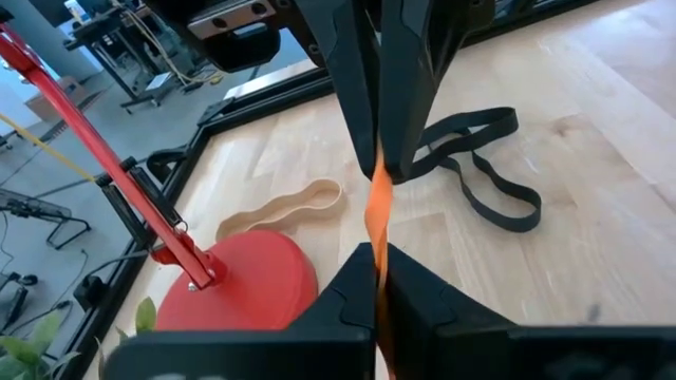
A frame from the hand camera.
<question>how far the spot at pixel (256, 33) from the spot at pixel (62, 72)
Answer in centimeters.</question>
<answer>I get 624.1 cm.</answer>
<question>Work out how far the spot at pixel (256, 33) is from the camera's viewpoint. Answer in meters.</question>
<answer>Roughly 0.169 m from the viewpoint.</answer>
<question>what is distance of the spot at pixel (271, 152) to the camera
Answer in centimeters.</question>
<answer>46.7 cm from the camera.</answer>
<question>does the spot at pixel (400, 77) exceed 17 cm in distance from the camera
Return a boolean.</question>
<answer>false</answer>
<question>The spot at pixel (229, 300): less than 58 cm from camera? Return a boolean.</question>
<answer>true</answer>
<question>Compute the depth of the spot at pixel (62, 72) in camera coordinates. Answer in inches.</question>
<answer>The spot at pixel (62, 72) sits about 188.0 in away.</answer>
